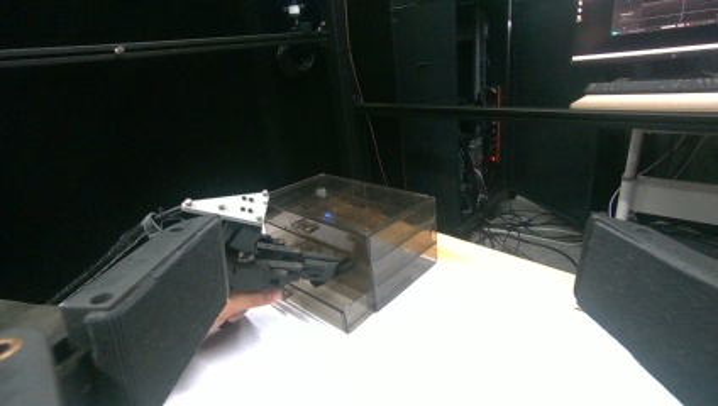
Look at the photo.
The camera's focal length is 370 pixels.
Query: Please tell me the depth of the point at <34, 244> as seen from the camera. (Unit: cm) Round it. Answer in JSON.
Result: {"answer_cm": 93}
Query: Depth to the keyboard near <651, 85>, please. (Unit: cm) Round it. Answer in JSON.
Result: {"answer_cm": 119}
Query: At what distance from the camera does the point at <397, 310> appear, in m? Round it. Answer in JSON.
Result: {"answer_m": 0.44}
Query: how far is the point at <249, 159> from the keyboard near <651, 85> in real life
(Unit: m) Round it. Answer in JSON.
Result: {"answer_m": 1.36}
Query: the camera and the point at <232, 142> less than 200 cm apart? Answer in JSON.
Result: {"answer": true}
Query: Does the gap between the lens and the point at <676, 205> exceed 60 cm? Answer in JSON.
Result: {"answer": true}
